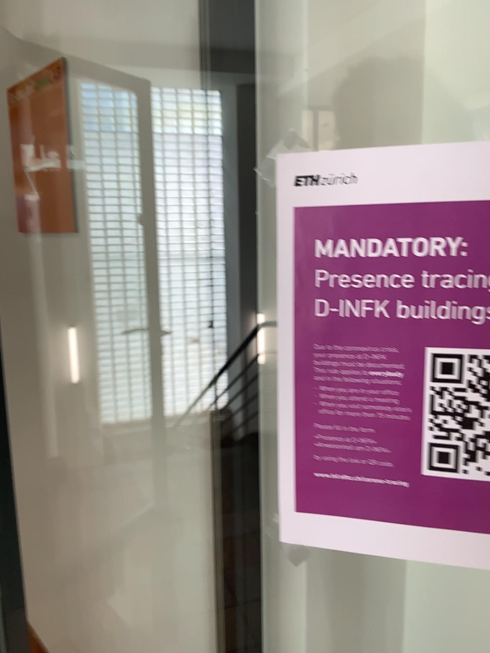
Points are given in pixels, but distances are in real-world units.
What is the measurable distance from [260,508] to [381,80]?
72 centimetres

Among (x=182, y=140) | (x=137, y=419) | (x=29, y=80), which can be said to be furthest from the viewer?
(x=29, y=80)

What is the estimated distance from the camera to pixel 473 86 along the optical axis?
894 mm

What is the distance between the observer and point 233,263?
34.7 inches

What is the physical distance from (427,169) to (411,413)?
0.17 metres

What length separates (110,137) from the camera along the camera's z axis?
1289 millimetres

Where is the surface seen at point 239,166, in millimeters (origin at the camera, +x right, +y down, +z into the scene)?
(-8, -234, 845)

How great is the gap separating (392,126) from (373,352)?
64cm

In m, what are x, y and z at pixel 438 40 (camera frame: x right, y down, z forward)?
(0.31, -0.46, 0.92)

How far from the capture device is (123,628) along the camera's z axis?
1.55m

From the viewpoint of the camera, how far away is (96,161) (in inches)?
52.9

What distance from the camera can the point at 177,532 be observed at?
4.13ft

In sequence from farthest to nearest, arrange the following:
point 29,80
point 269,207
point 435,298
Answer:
point 29,80
point 269,207
point 435,298

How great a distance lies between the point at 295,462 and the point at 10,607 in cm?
37

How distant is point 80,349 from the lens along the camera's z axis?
154 cm

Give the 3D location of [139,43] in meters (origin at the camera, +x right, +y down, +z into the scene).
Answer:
(-0.21, -0.55, 1.13)

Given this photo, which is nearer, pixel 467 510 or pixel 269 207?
pixel 467 510

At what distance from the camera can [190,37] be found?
99 cm

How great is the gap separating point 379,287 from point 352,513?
0.17 metres

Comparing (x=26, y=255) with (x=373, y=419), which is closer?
(x=373, y=419)

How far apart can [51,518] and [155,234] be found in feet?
4.15

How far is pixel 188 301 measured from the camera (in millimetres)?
1094

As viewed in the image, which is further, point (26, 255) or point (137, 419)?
point (26, 255)
